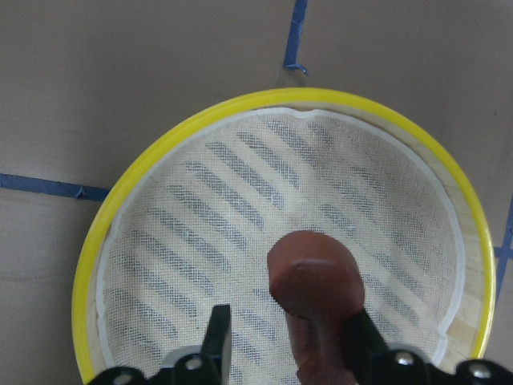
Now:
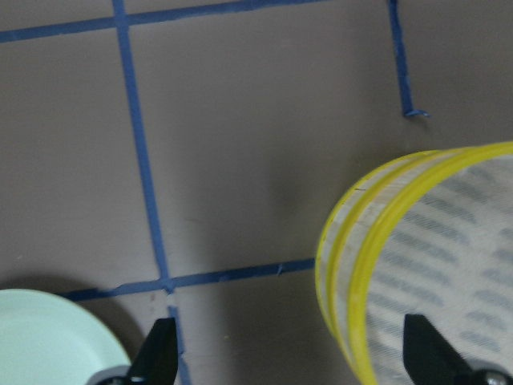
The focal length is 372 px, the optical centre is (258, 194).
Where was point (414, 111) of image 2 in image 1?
[295, 64]
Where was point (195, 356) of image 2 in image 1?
out of view
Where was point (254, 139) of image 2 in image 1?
[98, 22]
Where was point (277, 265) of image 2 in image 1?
[79, 185]
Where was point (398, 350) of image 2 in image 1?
[160, 310]
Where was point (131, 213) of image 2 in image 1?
out of view
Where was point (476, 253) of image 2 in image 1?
[288, 222]
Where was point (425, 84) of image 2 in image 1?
[316, 41]
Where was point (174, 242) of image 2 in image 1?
out of view
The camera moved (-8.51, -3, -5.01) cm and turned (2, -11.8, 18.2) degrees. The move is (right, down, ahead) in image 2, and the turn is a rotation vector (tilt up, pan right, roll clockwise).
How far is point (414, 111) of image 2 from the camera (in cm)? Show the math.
Match in image 1: (295, 64)
Lens distortion: small
Corrected for the turn = (295, 64) rotated by (-2, 11.8, -18.2) degrees = (331, 57)
Disparity in x = 331 - 414 = -83 px
Pixels from centre = 331 - 258 = 73 px
Depth = (focal length * move right - pixels from centre * move ahead) / disparity = (372 * (-8.51) - 73 * (-5.01)) / (-83) = (-3165.72 - (-365.73)) / (-83) = -2799.99 / (-83) = 33.7 cm
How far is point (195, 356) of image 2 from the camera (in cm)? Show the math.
Match in image 1: out of view, so can't triangulate
Depth ~ 34.5 cm
